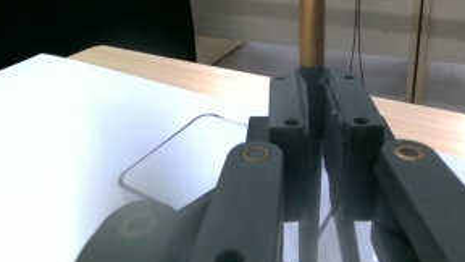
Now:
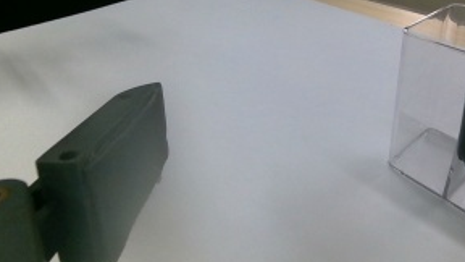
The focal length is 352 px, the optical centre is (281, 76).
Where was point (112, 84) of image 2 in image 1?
out of view
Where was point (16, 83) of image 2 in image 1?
out of view
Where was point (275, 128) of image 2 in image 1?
out of view
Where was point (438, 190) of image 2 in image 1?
out of view
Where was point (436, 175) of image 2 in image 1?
out of view
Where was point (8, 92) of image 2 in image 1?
out of view
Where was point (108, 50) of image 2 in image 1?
out of view
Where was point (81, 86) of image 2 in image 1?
out of view
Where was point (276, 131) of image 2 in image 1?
out of view
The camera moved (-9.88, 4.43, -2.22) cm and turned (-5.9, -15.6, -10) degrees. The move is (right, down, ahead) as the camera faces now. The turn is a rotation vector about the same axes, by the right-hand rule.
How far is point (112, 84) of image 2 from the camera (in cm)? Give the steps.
Same point in image 1: out of view, so can't triangulate
Depth by eye ≈ 35.8 cm
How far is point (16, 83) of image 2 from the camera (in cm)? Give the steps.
Same point in image 1: out of view, so can't triangulate
Depth by eye ≈ 37.1 cm
